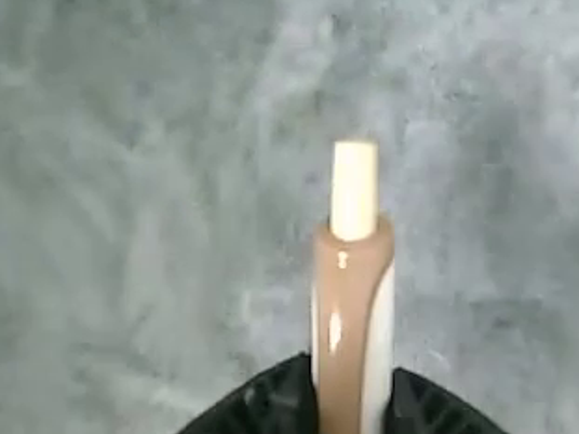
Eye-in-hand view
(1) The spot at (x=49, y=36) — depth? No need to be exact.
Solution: 6 in
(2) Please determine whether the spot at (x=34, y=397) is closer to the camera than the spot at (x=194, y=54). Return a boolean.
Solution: false
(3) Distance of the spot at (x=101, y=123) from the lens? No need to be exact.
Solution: 6 in
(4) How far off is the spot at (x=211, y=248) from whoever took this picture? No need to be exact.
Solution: 6 in
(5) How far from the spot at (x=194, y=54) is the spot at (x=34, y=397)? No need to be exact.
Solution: 3 in
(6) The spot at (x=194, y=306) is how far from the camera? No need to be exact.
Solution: 6 in
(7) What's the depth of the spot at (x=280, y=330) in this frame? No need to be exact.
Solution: 6 in
